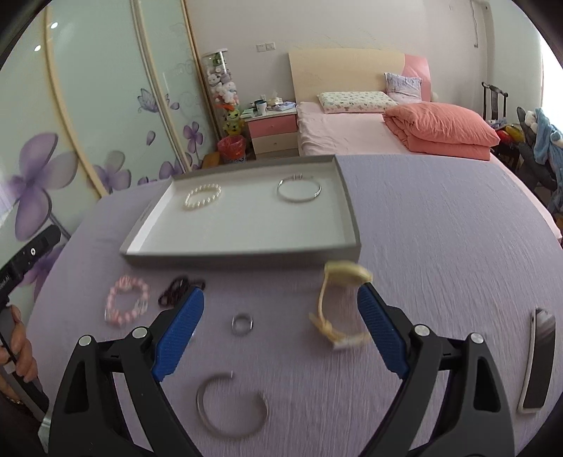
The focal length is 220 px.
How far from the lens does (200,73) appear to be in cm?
163.3

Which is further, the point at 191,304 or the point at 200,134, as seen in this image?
the point at 200,134

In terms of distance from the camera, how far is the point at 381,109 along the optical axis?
1.447 meters

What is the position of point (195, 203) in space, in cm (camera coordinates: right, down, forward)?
(-14.8, -4.3, 35.4)

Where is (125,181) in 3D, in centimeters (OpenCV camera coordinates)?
(-82.7, -25.1, 92.5)

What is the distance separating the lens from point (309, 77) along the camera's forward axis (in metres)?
1.681

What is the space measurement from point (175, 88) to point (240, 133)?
0.837 metres

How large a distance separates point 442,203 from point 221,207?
0.358 m

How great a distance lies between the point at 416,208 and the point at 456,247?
0.281 feet

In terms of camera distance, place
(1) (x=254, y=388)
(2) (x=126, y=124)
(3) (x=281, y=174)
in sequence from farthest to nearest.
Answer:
(2) (x=126, y=124) > (3) (x=281, y=174) > (1) (x=254, y=388)

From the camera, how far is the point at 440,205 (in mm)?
270

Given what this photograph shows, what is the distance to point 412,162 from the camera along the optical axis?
0.365 meters

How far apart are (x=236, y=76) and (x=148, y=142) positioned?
1.226 metres

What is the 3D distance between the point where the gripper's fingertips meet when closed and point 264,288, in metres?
0.102

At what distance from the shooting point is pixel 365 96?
1556 millimetres

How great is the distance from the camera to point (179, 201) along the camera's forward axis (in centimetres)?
37.6

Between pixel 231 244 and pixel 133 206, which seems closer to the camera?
pixel 231 244

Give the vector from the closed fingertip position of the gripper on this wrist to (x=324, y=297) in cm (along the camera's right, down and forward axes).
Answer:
(4.3, 3.3, 7.8)

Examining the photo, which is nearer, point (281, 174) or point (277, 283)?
point (277, 283)

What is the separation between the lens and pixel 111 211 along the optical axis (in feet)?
1.388

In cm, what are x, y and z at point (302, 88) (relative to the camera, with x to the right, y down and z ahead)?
(21.3, -134.3, 175.9)

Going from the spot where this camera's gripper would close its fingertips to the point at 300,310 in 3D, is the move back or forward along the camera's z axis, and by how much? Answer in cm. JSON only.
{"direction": "forward", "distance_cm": 7.2}

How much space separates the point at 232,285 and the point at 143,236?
0.199m

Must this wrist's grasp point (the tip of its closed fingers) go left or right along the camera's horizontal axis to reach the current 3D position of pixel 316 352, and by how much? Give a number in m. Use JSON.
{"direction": "right", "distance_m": 0.031}

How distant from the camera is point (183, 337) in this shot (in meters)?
0.082

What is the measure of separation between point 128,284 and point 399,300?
0.340m

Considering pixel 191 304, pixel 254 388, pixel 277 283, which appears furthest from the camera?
pixel 277 283
